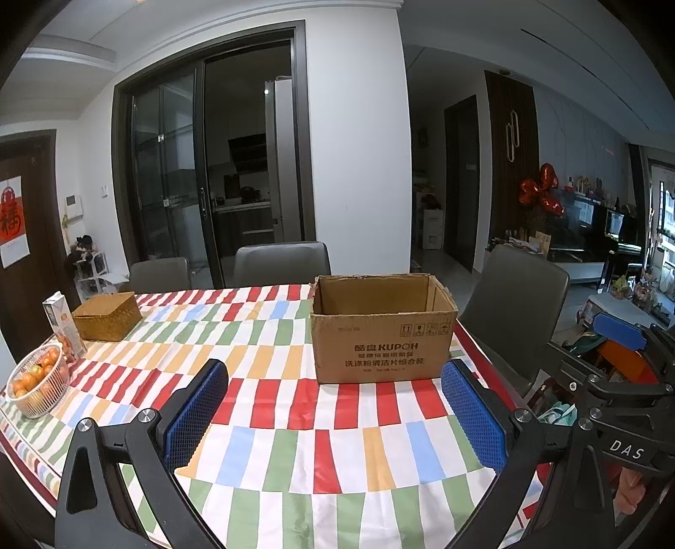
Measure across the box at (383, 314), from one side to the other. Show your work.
Real size ≈ 20.2 cm
Opposite edges: (382, 275), (385, 381)
Size in pixels = sqrt((385 - 382)^2 + (381 - 275)^2) = 106 px
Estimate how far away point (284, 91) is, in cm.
132.8
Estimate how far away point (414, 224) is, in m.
3.812
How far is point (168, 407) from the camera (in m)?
0.074
